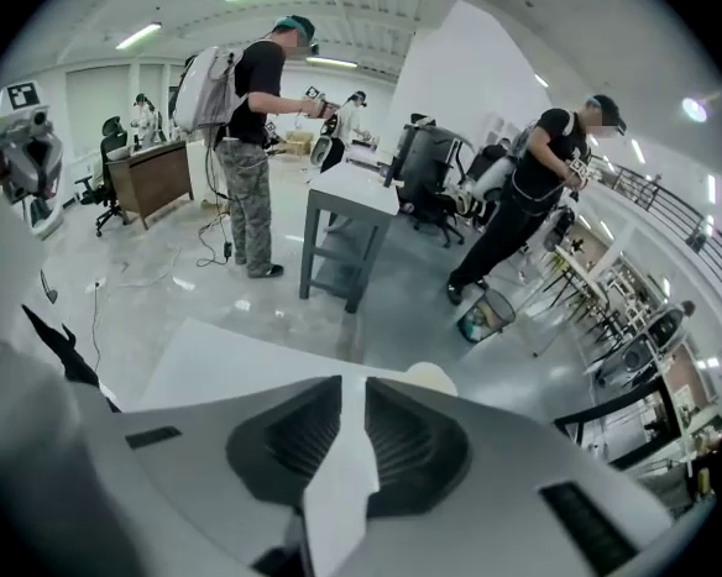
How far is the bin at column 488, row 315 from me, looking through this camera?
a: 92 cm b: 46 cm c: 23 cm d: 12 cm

a

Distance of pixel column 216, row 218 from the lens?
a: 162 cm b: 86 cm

a

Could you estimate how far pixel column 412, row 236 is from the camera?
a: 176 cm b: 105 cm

a

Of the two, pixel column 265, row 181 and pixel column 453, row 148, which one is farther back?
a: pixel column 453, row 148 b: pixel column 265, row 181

a

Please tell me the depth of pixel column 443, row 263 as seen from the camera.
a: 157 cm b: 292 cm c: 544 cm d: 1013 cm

a

